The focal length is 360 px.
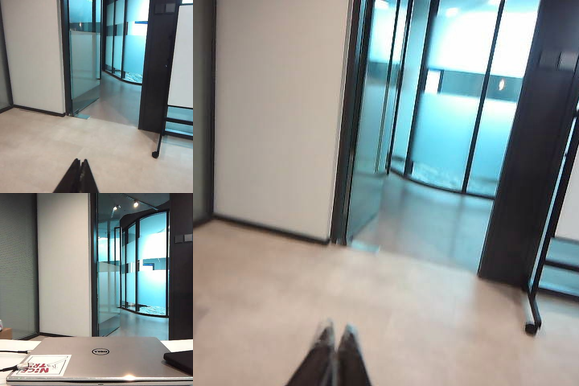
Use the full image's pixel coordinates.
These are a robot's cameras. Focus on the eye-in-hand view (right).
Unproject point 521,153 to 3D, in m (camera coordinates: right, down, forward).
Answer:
(0.816, -0.242, 2.254)

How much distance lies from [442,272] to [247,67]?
1.941m

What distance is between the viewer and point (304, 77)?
2404 mm

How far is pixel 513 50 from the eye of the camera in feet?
12.670

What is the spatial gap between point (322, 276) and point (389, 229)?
1.044m

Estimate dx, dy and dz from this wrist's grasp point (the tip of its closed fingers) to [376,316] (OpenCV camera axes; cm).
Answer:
(-3.6, 60.3, 180.1)

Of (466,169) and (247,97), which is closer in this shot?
(247,97)

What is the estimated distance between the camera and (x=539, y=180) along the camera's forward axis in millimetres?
2253

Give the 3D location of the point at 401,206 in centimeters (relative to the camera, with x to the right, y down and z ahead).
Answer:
(15.8, 14.2, 388.8)

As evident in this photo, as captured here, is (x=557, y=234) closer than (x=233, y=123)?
Yes

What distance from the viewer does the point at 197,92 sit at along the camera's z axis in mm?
2466

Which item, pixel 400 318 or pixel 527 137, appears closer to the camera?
pixel 400 318

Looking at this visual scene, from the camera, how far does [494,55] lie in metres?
3.965

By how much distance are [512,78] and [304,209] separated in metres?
2.659

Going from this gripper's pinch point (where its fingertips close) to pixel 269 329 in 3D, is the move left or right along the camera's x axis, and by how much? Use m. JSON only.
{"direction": "left", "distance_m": 0.526}

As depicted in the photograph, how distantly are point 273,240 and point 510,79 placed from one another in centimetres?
293.4

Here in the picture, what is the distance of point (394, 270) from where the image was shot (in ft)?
7.991

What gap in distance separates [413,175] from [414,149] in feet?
1.162

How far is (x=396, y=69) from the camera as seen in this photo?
3.202 metres

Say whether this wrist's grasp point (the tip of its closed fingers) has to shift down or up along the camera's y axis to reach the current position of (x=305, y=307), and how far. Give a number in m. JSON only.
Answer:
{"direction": "down", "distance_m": 0.558}

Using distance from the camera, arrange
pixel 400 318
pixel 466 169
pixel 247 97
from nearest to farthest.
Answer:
1. pixel 400 318
2. pixel 247 97
3. pixel 466 169

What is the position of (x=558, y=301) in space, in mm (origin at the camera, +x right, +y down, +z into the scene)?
(1082, 685, 2346)

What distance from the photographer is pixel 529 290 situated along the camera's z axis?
2219 millimetres

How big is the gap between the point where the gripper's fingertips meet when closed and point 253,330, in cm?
177.2

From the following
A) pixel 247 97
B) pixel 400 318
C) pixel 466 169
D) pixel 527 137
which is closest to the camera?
pixel 400 318

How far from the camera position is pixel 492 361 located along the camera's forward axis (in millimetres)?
1692

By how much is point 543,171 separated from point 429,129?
258.8 centimetres
